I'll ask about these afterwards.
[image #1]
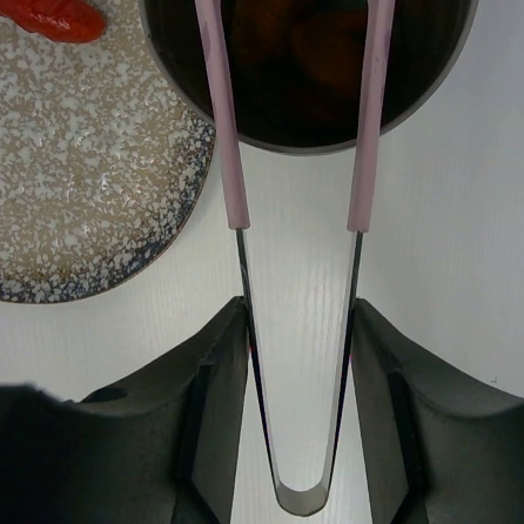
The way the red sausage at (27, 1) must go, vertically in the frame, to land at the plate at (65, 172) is down.
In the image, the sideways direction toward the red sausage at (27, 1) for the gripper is left.
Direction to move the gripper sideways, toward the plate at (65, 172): left.
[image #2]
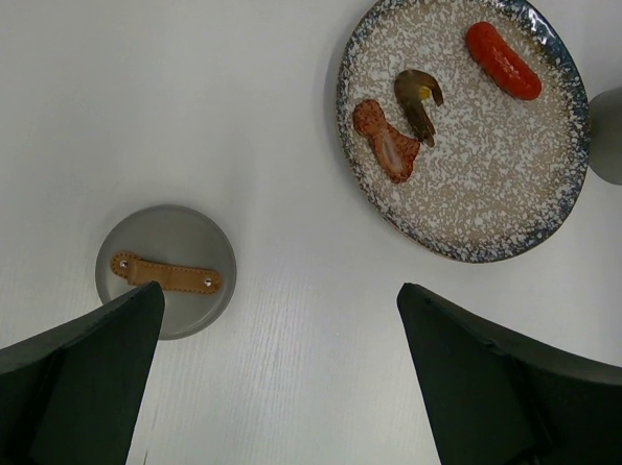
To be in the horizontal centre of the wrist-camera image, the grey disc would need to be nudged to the right.
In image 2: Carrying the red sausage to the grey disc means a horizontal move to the left in the frame.
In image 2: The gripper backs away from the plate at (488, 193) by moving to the left.
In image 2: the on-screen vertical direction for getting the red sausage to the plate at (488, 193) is down
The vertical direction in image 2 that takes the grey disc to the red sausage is up.
